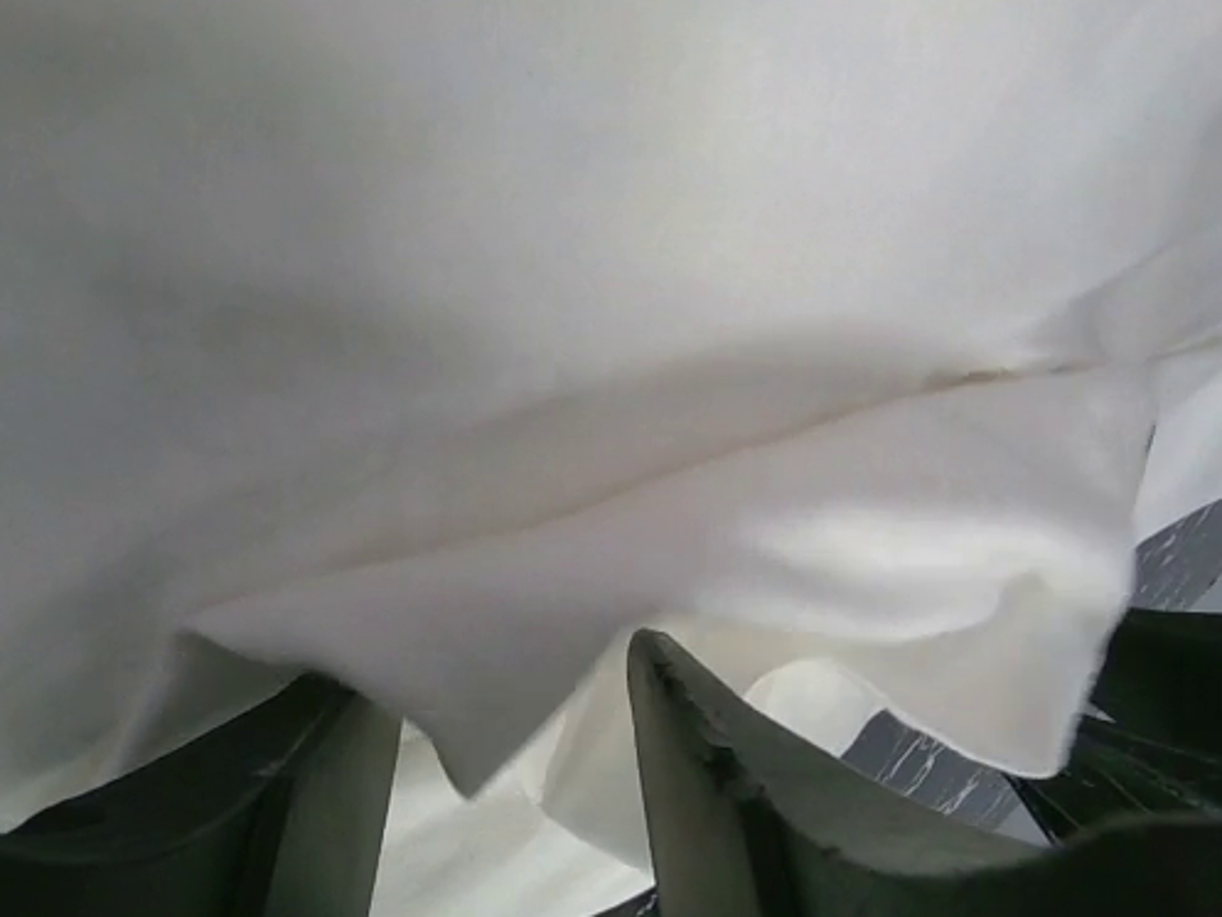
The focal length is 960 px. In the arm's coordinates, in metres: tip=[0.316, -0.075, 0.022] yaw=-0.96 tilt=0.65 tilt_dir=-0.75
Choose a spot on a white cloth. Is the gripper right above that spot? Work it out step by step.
White cloth: at (409, 310)
Going straight down, the gripper lands at: (499, 638)
Error right in the image ≈ -0.010 m
Error up in the image ≈ 0.061 m
Image right, in the arm's axes = (cos(yaw), sin(yaw)) = (cos(-0.96), sin(-0.96)) = (0.574, -0.819)
Image up, in the arm's axes = (-sin(yaw), cos(yaw)) = (0.819, 0.574)
Move = error right × image right + error up × image up = -0.010 × (0.574, -0.819) + 0.061 × (0.819, 0.574) = (0.044, 0.043) m
New position = tip + move = (0.316, -0.075) + (0.044, 0.043) = (0.360, -0.032) m
Distance to move = √(0.044² + 0.043²) = 0.062 m
Lined up (within 0.02 m)? 0.062 ≥ 0.02, so no
